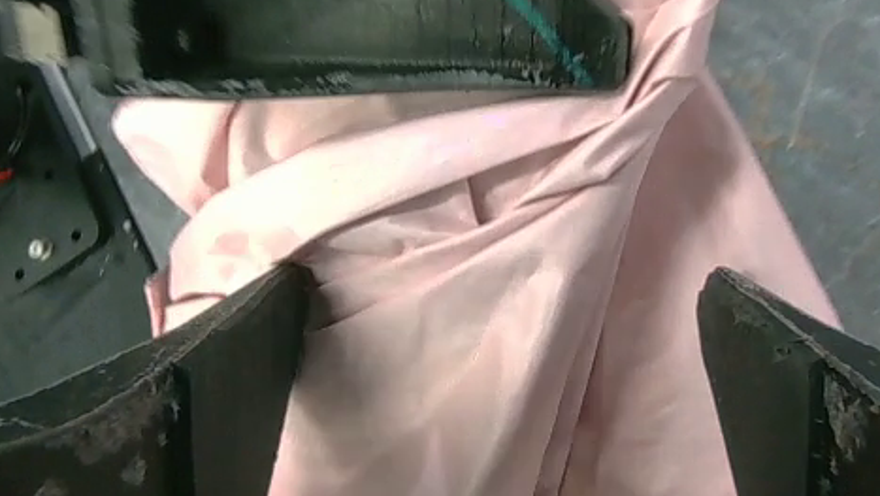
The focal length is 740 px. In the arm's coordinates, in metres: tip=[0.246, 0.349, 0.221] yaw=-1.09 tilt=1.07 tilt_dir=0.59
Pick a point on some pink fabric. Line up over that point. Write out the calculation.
Pink fabric: pixel (502, 412)
Spot straight below the gripper: (498, 284)
Error right in the image ≈ 0.004 m
Error up in the image ≈ -0.023 m
Image right, in the arm's axes = (cos(yaw), sin(yaw)) = (cos(-1.09), sin(-1.09)) = (0.462, -0.887)
Image up, in the arm's axes = (-sin(yaw), cos(yaw)) = (0.887, 0.462)
Move = error right × image right + error up × image up = 0.004 × (0.462, -0.887) + (-0.023) × (0.887, 0.462) = (-0.019, -0.014) m
Goal = tip + move = (0.246, 0.349) + (-0.019, -0.014) = (0.227, 0.335) m
Length of the move = √((-0.019)² + (-0.014)²) = 0.024 m
Lined up before the move (within 0.02 m)? 0.024 ≥ 0.02, so no
